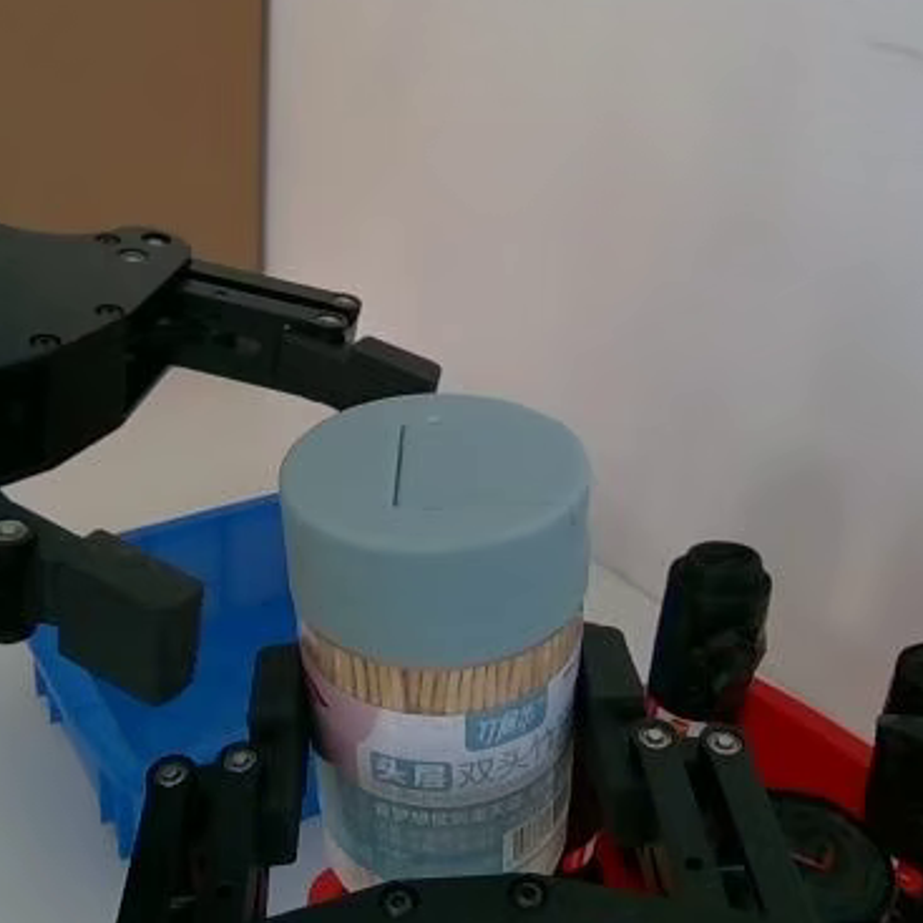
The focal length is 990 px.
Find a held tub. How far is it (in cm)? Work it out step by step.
Location: (438, 592)
Opposite edges: (302, 649), (580, 627)
Apparent size = sqrt((580 - 302)^2 + (649 - 627)^2) = 279 px
Real size ≈ 4.0 cm
Distance = focal length * real size / apparent size = 990 * 4.0 / 279 = 14.2 cm
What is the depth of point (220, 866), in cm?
12.8
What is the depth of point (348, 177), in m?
0.822
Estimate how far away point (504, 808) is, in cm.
14.5
